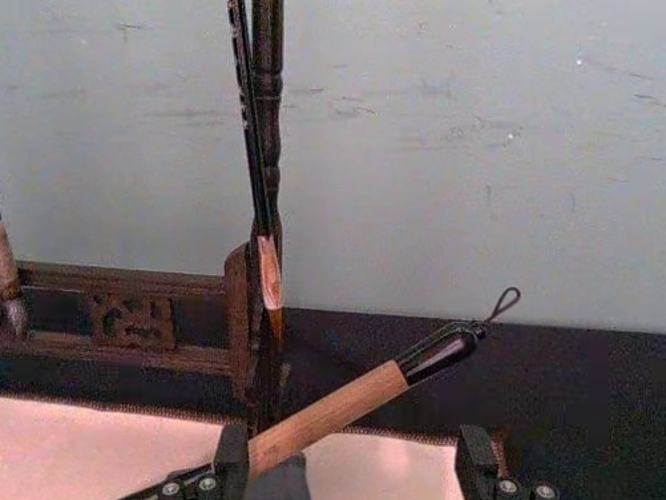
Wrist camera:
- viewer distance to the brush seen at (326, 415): 19.6 cm
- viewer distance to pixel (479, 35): 35.8 cm
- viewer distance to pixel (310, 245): 43.3 cm
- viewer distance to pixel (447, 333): 20.0 cm
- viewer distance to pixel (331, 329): 41.8 cm
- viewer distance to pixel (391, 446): 30.3 cm
